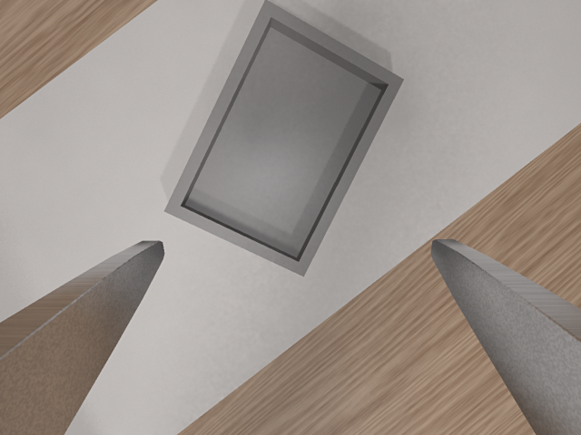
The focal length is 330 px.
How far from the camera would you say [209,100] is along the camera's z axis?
0.23m

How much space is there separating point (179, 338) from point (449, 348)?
0.696ft

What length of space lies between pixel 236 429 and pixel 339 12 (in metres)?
0.32

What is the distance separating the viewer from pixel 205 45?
0.728 ft

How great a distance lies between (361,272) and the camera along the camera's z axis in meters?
0.25

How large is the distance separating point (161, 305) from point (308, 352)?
116 mm

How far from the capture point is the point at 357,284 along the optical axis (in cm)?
24.9

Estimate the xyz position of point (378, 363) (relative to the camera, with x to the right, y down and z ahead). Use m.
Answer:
(0.069, 0.116, 0.257)

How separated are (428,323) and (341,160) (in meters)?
0.15

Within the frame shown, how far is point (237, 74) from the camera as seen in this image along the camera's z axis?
0.21 m

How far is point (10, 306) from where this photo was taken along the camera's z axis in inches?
8.96

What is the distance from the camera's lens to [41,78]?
0.21m

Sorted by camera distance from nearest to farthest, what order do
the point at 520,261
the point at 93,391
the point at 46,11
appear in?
the point at 46,11 → the point at 93,391 → the point at 520,261

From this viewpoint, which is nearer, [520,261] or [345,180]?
[345,180]

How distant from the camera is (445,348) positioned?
0.857 ft

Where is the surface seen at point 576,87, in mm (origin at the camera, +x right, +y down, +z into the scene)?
(218, -100, 249)
